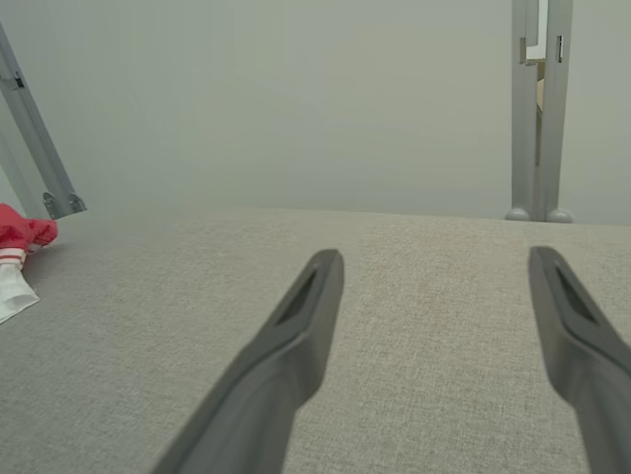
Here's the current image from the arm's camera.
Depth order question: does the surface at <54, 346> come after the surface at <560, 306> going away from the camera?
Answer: yes
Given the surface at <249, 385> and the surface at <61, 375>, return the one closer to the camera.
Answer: That's the surface at <249, 385>.
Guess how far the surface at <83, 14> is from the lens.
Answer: 907 mm.
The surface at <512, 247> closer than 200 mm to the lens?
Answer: no
